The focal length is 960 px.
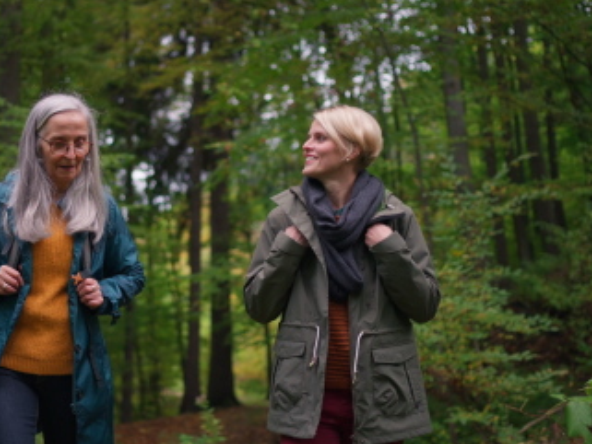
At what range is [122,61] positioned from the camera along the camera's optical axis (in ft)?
63.8

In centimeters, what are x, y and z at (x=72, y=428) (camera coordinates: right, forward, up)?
(-92, 391, -86)

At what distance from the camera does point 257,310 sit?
393 centimetres

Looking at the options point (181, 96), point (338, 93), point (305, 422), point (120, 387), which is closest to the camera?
point (305, 422)

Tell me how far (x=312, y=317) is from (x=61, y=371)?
105 cm

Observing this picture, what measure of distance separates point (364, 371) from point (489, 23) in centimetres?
760

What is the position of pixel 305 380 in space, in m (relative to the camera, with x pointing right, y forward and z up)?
(0.03, 3.77, -0.62)

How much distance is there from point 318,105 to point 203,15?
4.39m

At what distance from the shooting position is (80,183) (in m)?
4.07

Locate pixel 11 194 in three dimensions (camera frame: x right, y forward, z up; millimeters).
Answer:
(-1198, 3952, 116)

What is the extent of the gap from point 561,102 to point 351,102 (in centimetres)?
295

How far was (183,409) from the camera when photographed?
73.8 ft

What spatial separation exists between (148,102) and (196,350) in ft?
18.9

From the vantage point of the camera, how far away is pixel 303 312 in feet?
12.6

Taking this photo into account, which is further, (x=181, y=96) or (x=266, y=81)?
(x=181, y=96)

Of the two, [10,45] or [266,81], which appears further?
[10,45]

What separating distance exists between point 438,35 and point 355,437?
8.89 meters

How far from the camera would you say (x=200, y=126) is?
2084 centimetres

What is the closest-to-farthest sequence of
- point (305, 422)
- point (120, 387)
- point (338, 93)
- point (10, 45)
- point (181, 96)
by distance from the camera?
1. point (305, 422)
2. point (338, 93)
3. point (10, 45)
4. point (181, 96)
5. point (120, 387)

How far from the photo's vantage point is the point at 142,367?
28.4 metres

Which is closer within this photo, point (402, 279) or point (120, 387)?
point (402, 279)

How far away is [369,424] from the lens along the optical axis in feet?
12.4

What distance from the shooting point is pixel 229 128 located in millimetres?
17965
